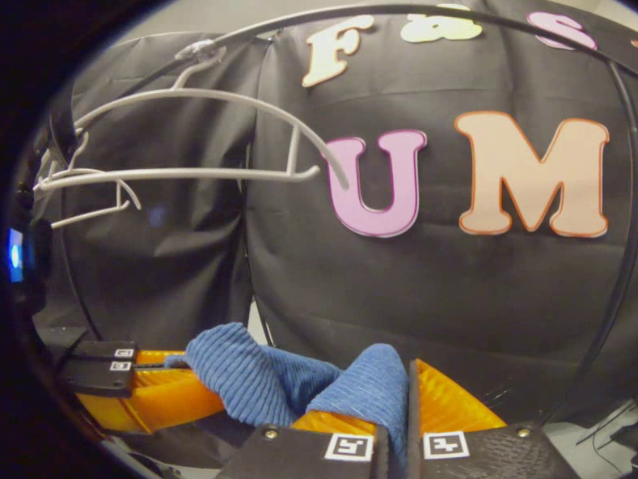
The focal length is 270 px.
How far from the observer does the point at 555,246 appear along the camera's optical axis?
1.223 feet

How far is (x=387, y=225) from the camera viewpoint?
620 mm

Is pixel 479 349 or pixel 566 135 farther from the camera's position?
pixel 479 349

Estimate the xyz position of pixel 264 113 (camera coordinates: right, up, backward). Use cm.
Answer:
(-23.7, 51.6, -83.6)

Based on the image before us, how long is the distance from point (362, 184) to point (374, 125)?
7.03 inches

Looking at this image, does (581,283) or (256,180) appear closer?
(581,283)

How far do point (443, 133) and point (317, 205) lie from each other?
0.410 metres

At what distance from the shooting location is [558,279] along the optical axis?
1.215ft

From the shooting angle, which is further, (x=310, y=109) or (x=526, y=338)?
(x=310, y=109)

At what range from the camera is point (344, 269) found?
2.348 feet

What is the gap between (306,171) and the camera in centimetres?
75.6

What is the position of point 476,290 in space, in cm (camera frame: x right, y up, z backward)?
(35.6, -13.4, -49.7)

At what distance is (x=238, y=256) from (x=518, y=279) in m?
0.892

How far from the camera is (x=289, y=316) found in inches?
35.03

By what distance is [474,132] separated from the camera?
419 millimetres

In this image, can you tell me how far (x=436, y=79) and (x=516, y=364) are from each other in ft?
2.784

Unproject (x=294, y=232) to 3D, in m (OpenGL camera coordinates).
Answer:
(-0.078, 0.025, -0.818)

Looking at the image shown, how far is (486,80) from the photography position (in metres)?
0.384

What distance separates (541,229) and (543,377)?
18.26 inches

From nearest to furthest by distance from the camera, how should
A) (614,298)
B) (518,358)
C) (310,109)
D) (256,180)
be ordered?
(614,298) → (518,358) → (310,109) → (256,180)

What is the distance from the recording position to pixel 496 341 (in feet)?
1.542

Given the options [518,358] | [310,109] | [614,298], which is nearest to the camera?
[614,298]

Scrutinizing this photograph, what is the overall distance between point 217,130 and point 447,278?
89.4 cm
